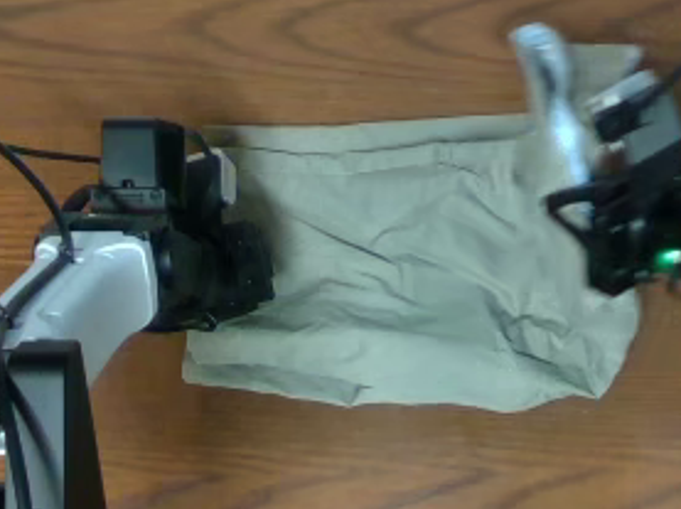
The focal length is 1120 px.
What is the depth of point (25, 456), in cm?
48.4
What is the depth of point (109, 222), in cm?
69.8
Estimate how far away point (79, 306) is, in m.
0.572
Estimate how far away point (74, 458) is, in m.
0.494
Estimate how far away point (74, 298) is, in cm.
57.4
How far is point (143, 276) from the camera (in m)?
0.664
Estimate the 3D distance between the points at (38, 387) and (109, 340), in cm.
13.2
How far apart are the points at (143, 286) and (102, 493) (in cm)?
16.9
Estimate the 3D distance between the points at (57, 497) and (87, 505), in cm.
2.9
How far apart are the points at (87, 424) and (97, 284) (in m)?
0.116
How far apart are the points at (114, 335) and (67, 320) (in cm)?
7.7
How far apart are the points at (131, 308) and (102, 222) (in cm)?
7.8
